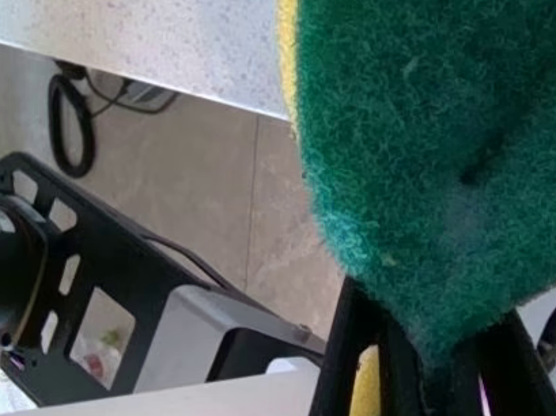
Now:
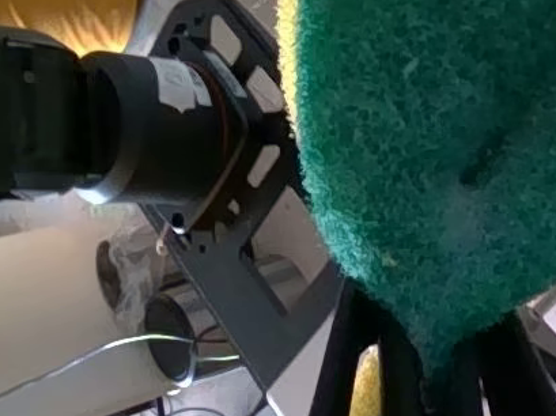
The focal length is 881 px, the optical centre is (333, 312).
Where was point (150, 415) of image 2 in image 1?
out of view
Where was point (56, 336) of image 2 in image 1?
out of view
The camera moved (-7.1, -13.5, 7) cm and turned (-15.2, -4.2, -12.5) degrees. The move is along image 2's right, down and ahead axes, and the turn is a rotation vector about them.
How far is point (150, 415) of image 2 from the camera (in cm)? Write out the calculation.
In image 1: out of view, so can't triangulate
Depth by eye ≈ 268.6 cm
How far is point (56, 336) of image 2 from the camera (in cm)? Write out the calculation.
In image 1: out of view, so can't triangulate
Depth by eye ≈ 197.9 cm
